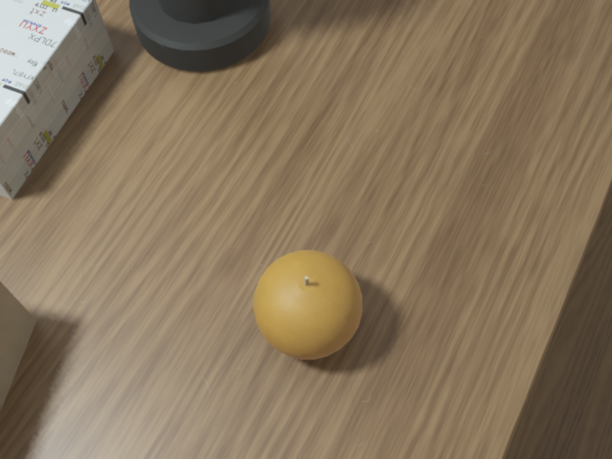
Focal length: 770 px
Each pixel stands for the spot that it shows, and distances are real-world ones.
* **distance pixel column 441, row 123 to pixel column 170, row 206:** 23.2 centimetres
* **distance camera to pixel column 244, row 278:** 57.4 centimetres
* **distance camera to pixel column 170, row 206:** 60.4 centimetres
* **pixel column 333, row 274 to pixel column 475, row 176 dist:** 17.4 centimetres
* **closer: pixel column 577, row 248 or pixel column 333, row 274:** pixel column 333, row 274
* **pixel column 441, row 123 depth (from camera):** 63.5 centimetres
